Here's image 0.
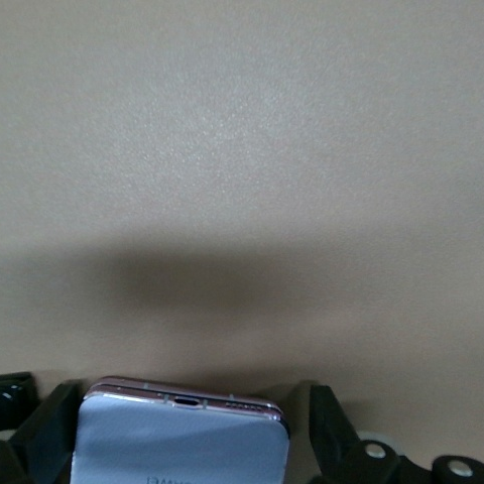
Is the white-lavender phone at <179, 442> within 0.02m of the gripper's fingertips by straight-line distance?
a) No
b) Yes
a
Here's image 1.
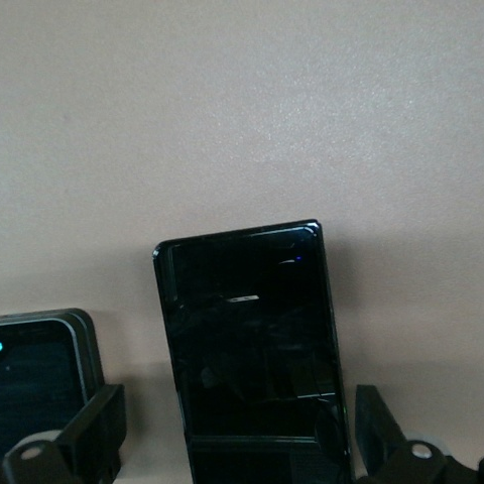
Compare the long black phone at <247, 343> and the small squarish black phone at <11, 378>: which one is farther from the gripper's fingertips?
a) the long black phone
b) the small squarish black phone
b
